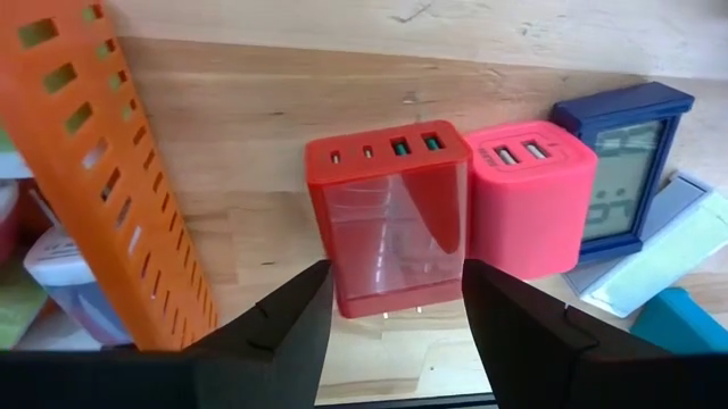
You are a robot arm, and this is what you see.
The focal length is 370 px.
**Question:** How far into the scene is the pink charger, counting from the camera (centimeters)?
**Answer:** 9.7

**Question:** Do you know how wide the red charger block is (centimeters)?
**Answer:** 4.2

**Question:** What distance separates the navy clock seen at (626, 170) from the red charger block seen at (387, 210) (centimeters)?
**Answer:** 8.2

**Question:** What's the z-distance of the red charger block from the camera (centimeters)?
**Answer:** 10.1

